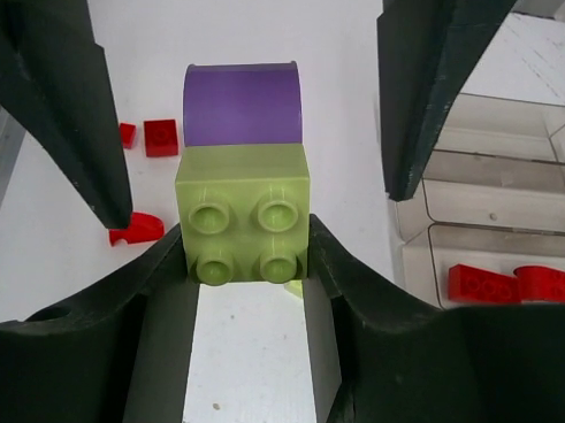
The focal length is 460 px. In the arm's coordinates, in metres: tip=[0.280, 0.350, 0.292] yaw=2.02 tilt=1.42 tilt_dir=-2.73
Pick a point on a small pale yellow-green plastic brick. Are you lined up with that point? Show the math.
Small pale yellow-green plastic brick: at (241, 193)
Where the gripper would land if it went straight down: (252, 226)
Gap right in the picture ~ -0.009 m
Gap up in the picture ~ -0.010 m (measured in the arm's xy plane; from this camera angle, the point appears above the landing spot)
Picture right, in the arm's axes = (cos(yaw), sin(yaw)) = (cos(2.02), sin(2.02)) = (-0.434, 0.901)
Picture up, in the arm's axes = (-sin(yaw), cos(yaw)) = (-0.901, -0.434)
Move = gap right * picture right + gap up * picture up = -0.009 * (-0.434, 0.901) + (-0.010) * (-0.901, -0.434) = (0.013, -0.004) m
Goal = tip + move = (0.280, 0.350) + (0.013, -0.004) = (0.293, 0.346) m
Distance to move = sqrt(0.013**2 + (-0.004)**2) = 0.014 m
Lined up (within 0.02 m)? 0.014 < 0.02, so yes
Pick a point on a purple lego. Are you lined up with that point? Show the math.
Purple lego: at (236, 104)
Where the gripper would land if it went straight down: (252, 226)
Gap right in the picture ~ -0.011 m
Gap up in the picture ~ 0.020 m
Picture right, in the arm's axes = (cos(yaw), sin(yaw)) = (cos(2.02), sin(2.02)) = (-0.434, 0.901)
Picture up, in the arm's axes = (-sin(yaw), cos(yaw)) = (-0.901, -0.434)
Move = gap right * picture right + gap up * picture up = -0.011 * (-0.434, 0.901) + 0.020 * (-0.901, -0.434) = (-0.013, -0.019) m
Goal = tip + move = (0.280, 0.350) + (-0.013, -0.019) = (0.267, 0.331) m
Distance to move = sqrt((-0.013)**2 + (-0.019)**2) = 0.023 m
Lined up (within 0.02 m)? 0.023 >= 0.02, so no
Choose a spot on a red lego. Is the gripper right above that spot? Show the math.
Red lego: at (471, 284)
Where the gripper would land if it went straight down: (252, 226)
Gap right in the picture ~ 0.251 m
Gap up in the picture ~ 0.062 m (measured in the arm's xy plane; from this camera angle, the point appears below the landing spot)
Picture right, in the arm's axes = (cos(yaw), sin(yaw)) = (cos(2.02), sin(2.02)) = (-0.434, 0.901)
Picture up, in the arm's axes = (-sin(yaw), cos(yaw)) = (-0.901, -0.434)
Move = gap right * picture right + gap up * picture up = 0.251 * (-0.434, 0.901) + 0.062 * (-0.901, -0.434) = (-0.165, 0.199) m
Goal = tip + move = (0.280, 0.350) + (-0.165, 0.199) = (0.115, 0.549) m
Distance to move = sqrt((-0.165)**2 + 0.199**2) = 0.259 m
Lined up (within 0.02 m)? 0.259 >= 0.02, so no
